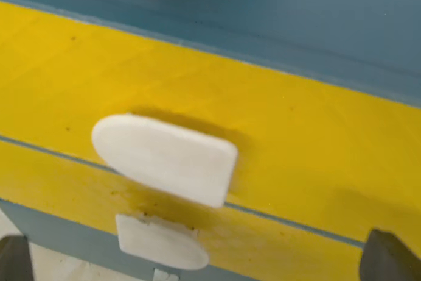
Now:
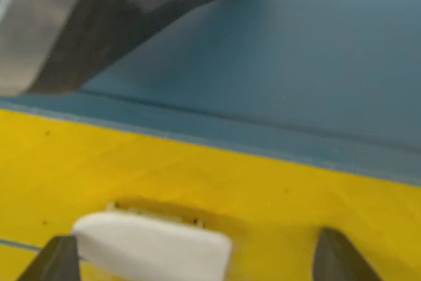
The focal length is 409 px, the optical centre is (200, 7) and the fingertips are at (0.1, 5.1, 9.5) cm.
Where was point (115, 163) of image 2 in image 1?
[134, 71]
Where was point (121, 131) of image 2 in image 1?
[140, 37]
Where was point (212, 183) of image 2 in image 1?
[223, 97]
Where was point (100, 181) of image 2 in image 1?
[120, 89]
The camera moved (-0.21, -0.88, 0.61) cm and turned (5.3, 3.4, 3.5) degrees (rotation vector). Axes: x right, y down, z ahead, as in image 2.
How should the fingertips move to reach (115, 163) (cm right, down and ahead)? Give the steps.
In image 1: (134, 71)
Lens distortion: small, but non-square pixels can throw off triangulation
Depth by eye ≈ 8.8 cm
Right of the camera ≈ -1.8 cm
Down from the camera ≈ 3.1 cm
Offset = (right, down, depth) − fingertips = (-1.8, 3.1, 8.8) − (0.1, 5.1, 9.5) = (-1.9, -2.0, -0.7) cm
Would the fingertips close on that exact spot? no
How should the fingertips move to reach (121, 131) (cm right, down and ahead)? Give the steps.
In image 1: (140, 37)
Lens distortion: small, but non-square pixels can throw off triangulation
Depth by eye ≈ 8.1 cm
Right of the camera ≈ -1.6 cm
Down from the camera ≈ 2.3 cm
Offset = (right, down, depth) − fingertips = (-1.6, 2.3, 8.1) − (0.1, 5.1, 9.5) = (-1.7, -2.8, -1.4) cm
Would the fingertips close on that exact spot? no
